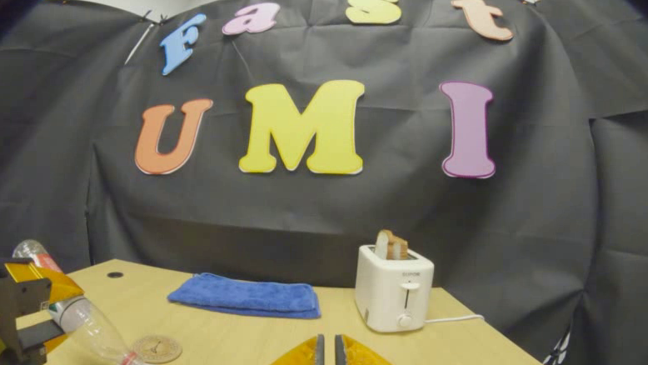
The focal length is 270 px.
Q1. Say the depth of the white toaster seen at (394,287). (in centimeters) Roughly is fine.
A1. It's 46 centimeters away.

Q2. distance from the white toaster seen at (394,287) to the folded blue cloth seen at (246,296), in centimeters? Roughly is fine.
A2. 38 centimeters

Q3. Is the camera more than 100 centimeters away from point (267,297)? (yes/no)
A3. No

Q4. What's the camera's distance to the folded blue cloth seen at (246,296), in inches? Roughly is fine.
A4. The camera is 24 inches from the folded blue cloth seen at (246,296).

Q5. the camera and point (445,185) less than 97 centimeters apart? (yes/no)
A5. Yes

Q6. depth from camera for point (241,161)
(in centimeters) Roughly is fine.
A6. That's 81 centimeters.

